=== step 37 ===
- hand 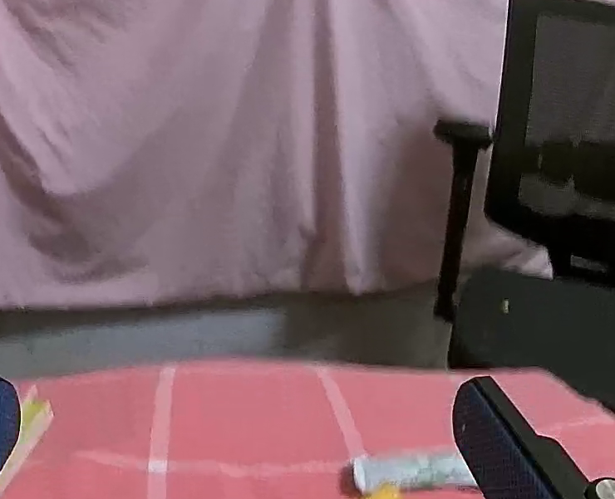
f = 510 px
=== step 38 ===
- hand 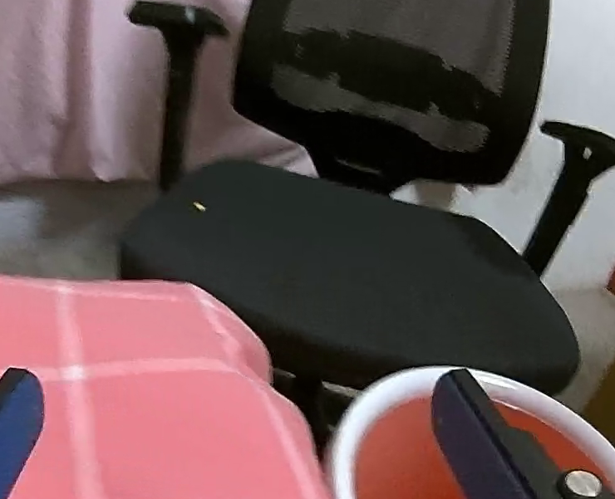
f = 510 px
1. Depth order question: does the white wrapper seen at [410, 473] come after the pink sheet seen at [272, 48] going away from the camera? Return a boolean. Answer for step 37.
False
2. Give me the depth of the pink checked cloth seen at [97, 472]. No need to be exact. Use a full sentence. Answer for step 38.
Looking through the camera, the pink checked cloth seen at [97, 472] is about 0.20 meters away.
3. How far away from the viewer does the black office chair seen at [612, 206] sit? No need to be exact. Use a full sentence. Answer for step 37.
The black office chair seen at [612, 206] sits 0.77 meters from the camera.
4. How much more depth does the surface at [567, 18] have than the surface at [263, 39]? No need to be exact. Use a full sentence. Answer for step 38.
The additional distance from the camera to the surface at [567, 18], beyond the surface at [263, 39], is 0.61 meters.
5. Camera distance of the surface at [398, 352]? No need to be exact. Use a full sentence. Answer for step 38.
Measured from the camera, the surface at [398, 352] is 0.43 meters away.
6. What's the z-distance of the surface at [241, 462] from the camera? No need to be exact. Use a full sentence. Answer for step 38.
Looking through the camera, the surface at [241, 462] is about 0.23 meters away.
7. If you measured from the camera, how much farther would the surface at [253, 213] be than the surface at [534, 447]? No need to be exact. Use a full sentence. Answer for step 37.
Behind the surface at [534, 447], at a greater camera distance, sits the surface at [253, 213], by 0.92 meters.
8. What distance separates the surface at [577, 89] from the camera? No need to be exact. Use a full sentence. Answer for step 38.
The z-distance from the camera to the surface at [577, 89] is 1.48 meters.
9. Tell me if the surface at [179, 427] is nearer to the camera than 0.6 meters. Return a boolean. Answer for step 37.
True
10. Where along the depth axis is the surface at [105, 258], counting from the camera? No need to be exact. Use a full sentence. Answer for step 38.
The estimated depth of the surface at [105, 258] from the camera is 1.06 meters.
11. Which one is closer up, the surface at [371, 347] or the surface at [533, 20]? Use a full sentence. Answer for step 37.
From the camera's viewpoint, the closer of the surface at [371, 347] and the surface at [533, 20] is the surface at [533, 20].
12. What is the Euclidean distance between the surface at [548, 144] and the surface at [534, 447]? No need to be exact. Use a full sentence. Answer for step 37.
The straight-line distance between the surface at [548, 144] and the surface at [534, 447] is 0.82 meters.
